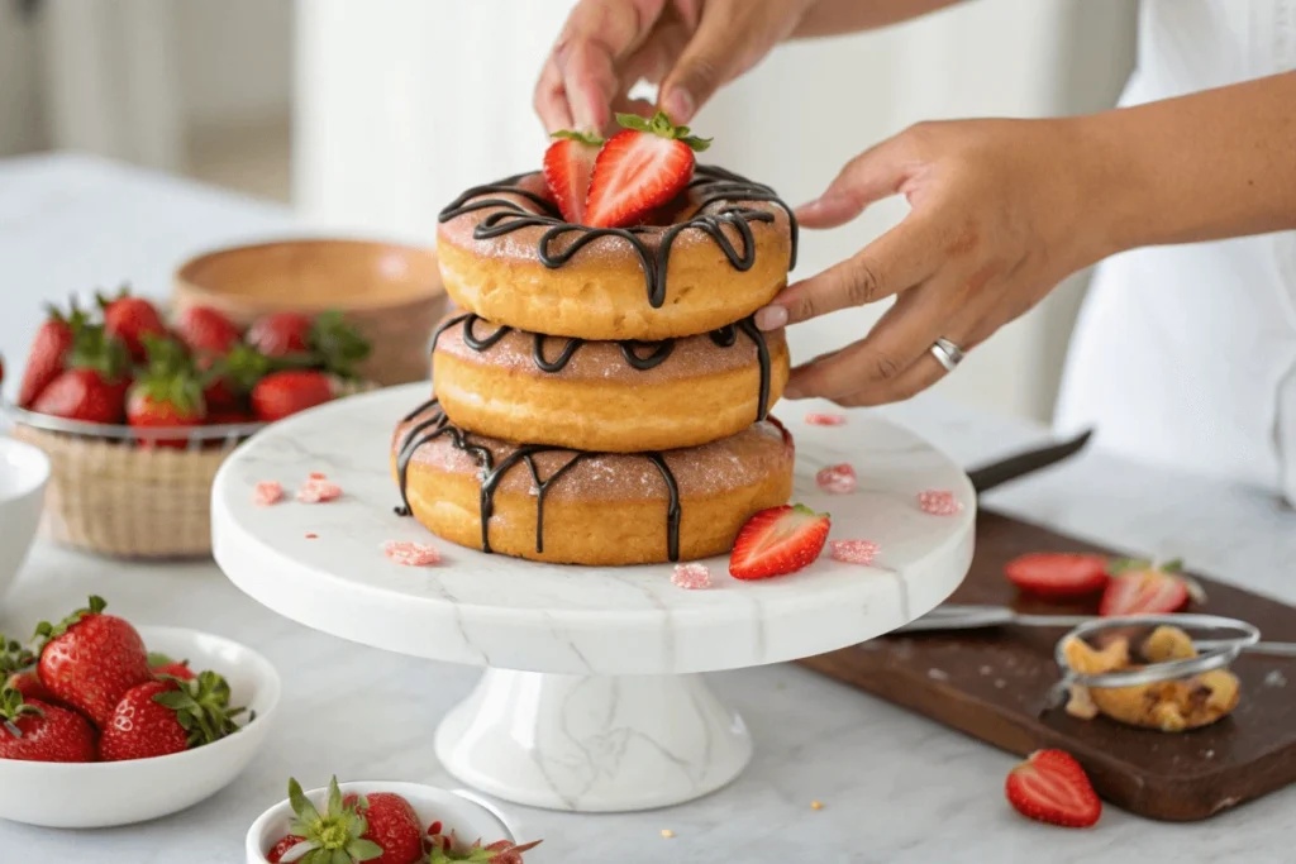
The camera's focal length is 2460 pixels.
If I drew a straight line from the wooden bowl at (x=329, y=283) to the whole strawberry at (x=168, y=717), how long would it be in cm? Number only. 50
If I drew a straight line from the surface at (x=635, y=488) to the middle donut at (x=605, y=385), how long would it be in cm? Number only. 4
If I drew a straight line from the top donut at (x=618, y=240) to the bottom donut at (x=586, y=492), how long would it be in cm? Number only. 9
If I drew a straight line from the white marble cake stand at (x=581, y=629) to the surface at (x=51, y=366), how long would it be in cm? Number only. 40
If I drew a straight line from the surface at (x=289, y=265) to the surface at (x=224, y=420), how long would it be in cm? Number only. 24
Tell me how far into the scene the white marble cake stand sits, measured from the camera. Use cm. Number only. 84
